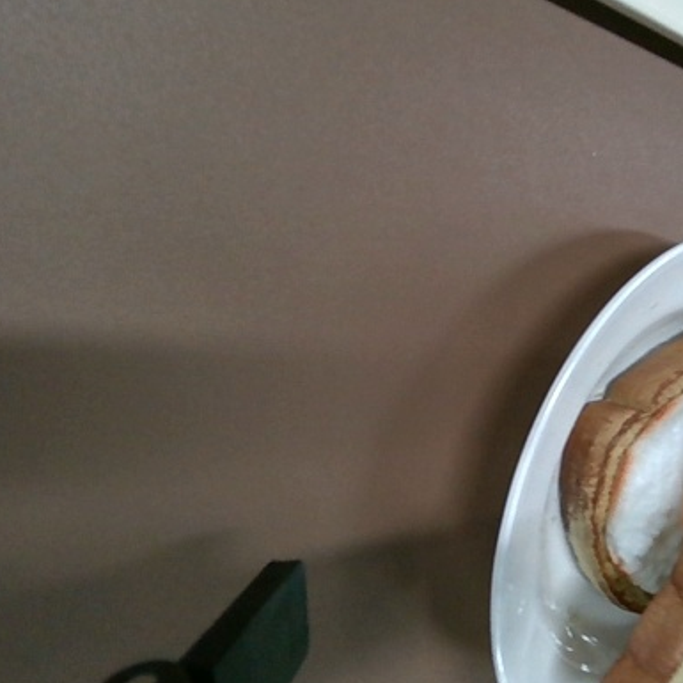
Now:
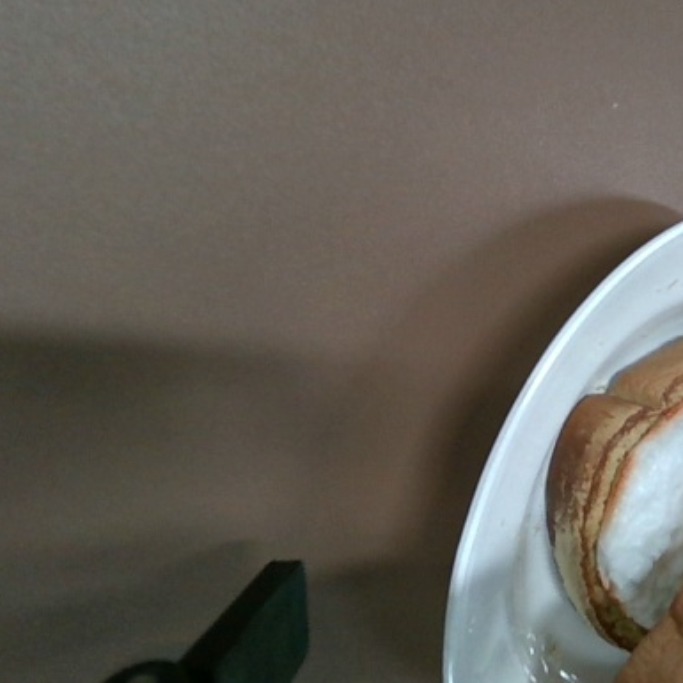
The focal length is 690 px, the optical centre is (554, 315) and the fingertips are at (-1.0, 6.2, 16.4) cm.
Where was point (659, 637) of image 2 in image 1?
[662, 601]
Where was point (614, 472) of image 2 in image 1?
[616, 468]
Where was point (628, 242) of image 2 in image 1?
[616, 267]
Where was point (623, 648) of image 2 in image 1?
[633, 611]
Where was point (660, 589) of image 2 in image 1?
[660, 561]
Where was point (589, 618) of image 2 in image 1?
[603, 589]
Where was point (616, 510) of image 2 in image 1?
[619, 499]
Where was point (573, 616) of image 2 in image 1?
[590, 589]
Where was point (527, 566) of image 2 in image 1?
[548, 550]
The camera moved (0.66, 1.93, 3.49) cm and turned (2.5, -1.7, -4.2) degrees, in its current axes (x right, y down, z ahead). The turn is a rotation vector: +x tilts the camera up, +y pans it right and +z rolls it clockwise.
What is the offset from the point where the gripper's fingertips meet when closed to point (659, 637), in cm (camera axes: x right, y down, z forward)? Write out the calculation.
Same point in image 1: (662, 601)
Lens distortion: small, but the point shifts too little to triangulate reliably
Depth by eye ≈ 18.9 cm
Right of the camera = (x − centre x) × depth / focal length = (659 − 554) × 18.9 / 690 = 2.9 cm
Down from the camera = (y − centre y) × depth / focal length = (637 − 315) × 18.9 / 690 = 8.8 cm
From the fingertips = (right, down, depth) − fingertips = (2.9, 8.8, 18.9) − (-1.0, 6.2, 16.4) = (3.9, 2.6, 2.5) cm
Between the fingers? no
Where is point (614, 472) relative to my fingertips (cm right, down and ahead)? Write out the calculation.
Same point in image 1: (616, 468)
Lens distortion: small
With the camera's turn undone = (616, 468) rotated by (-2.5, 1.7, 4.2) degrees = (625, 505)
Parallax in y = 505 − 472 = 33 px
Pixels from centre = 505 − 315 = 190 px
Depth = (focal length × move down − pixels from centre × move ahead) / parallax = (690 × 1.93 − 190 × 3.49) / 33 = (1331.7 − 663.1) / 33 = 668.6 / 33 = 20.3 cm
Right of the camera = (x − centre x) × depth / focal length = (614 − 554) × 20.3 / 690 = 1.8 cm
Down from the camera = (y − centre y) × depth / focal length = (472 − 315) × 20.3 / 690 = 4.6 cm
From the fingertips = (right, down, depth) − fingertips = (1.8, 4.6, 20.3) − (-1.0, 6.2, 16.4) = (2.8, -1.6, 3.9) cm
Between the fingers? no
